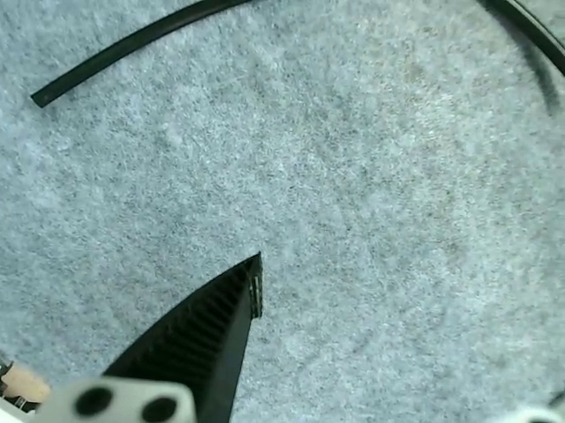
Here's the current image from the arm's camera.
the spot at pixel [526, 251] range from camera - 17 centimeters
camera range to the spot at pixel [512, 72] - 14 centimeters
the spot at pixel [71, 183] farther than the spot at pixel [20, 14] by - 3 centimeters
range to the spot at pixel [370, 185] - 16 centimeters
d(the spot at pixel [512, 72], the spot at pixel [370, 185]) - 6 centimeters
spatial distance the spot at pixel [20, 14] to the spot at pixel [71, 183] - 6 centimeters
